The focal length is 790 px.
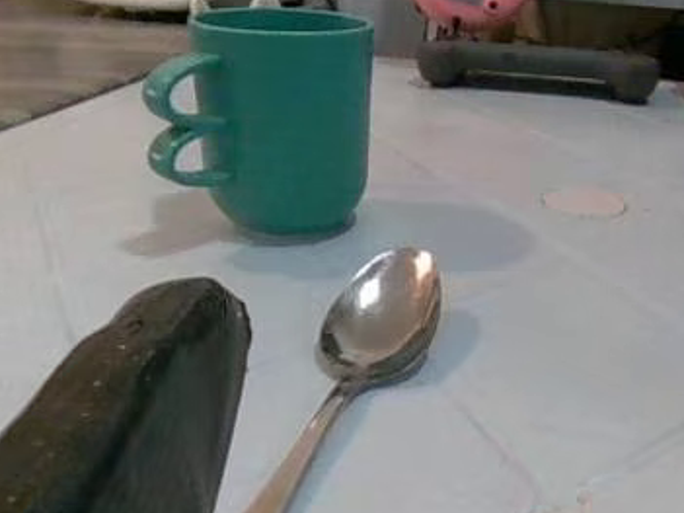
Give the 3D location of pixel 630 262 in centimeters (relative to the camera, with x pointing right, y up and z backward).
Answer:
(13.2, -0.2, -35.0)

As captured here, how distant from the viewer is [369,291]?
0.926 feet

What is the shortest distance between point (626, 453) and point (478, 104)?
44.5 centimetres

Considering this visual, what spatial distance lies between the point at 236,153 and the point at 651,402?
0.204m

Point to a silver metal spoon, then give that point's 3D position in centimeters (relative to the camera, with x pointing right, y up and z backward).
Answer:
[326,422], at (-0.4, -5.0, -23.6)

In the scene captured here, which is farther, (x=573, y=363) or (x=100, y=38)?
(x=100, y=38)

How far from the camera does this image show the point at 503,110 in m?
0.618

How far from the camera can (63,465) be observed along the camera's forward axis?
63 millimetres

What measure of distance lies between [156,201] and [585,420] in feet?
0.838

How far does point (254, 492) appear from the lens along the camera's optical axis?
0.212 metres

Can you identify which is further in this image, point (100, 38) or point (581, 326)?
point (100, 38)

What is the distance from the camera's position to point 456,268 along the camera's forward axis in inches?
13.44

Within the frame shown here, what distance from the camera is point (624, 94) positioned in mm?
647

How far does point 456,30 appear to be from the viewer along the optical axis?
2.421 ft

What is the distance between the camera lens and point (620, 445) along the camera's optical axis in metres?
0.227

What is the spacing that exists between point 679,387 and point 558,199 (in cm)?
18.6

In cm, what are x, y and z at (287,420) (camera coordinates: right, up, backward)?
(-1.6, -5.0, -24.0)

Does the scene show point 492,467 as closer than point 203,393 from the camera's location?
No
